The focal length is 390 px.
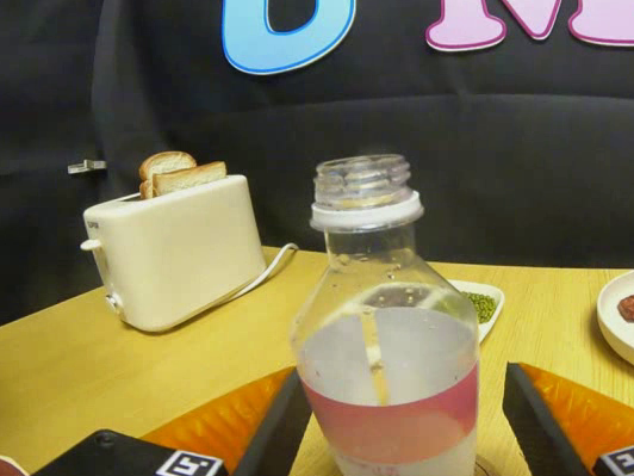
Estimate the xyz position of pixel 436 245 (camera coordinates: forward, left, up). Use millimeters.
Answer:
(551, -173, -13)

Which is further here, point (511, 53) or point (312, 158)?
point (312, 158)

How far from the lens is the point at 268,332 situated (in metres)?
0.374

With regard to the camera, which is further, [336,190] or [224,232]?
[224,232]

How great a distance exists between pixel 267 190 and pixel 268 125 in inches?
5.17

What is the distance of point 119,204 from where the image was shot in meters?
0.415

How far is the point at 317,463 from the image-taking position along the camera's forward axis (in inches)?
7.70

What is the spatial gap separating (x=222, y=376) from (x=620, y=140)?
1.761ft

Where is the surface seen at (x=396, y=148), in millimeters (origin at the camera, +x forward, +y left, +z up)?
(539, -111, 147)

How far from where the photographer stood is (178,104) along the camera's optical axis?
78.5cm

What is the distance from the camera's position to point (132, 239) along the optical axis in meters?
0.385

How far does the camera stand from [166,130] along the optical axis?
0.833 metres

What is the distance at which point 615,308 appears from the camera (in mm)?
283

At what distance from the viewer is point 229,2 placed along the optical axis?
0.633m

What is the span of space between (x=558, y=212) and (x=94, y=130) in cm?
110.2

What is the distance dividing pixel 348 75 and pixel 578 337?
1.655 ft

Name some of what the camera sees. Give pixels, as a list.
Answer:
- counter (67, 365)

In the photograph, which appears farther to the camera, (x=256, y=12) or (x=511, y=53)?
(x=256, y=12)
